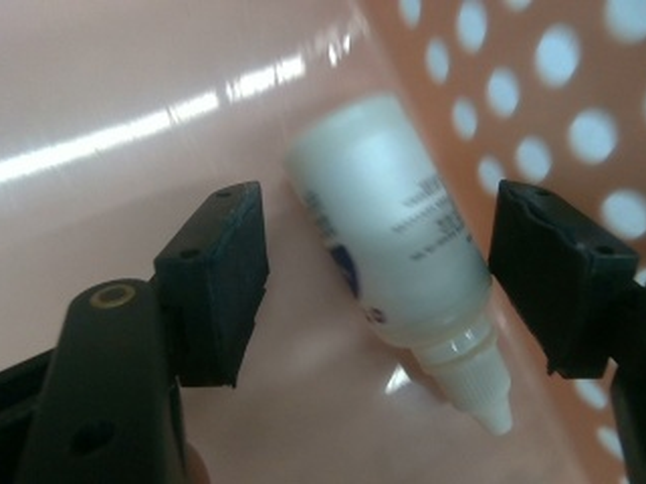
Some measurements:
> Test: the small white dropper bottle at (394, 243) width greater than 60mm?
no
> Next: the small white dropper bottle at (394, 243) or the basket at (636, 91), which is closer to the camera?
the basket
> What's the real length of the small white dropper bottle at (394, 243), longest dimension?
82mm
